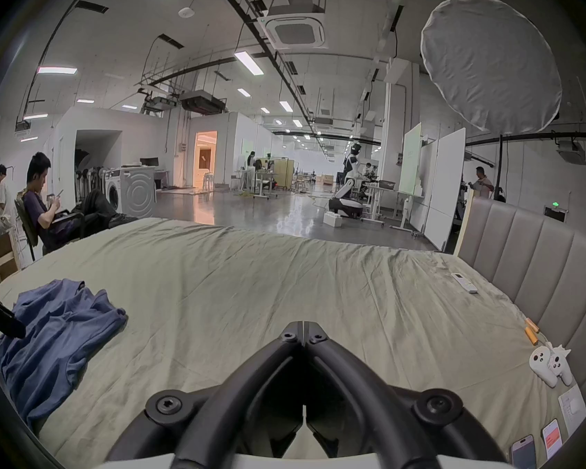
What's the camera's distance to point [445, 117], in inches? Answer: Approx. 173.9 inches
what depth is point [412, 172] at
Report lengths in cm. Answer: Approx. 320.9 centimeters
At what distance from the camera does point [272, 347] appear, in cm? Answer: Approx. 8.0 centimeters
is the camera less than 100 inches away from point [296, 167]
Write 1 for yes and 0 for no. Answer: 0
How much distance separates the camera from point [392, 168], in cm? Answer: Approx. 500.5 centimeters
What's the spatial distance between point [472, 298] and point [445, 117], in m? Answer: Approx. 7.211 meters
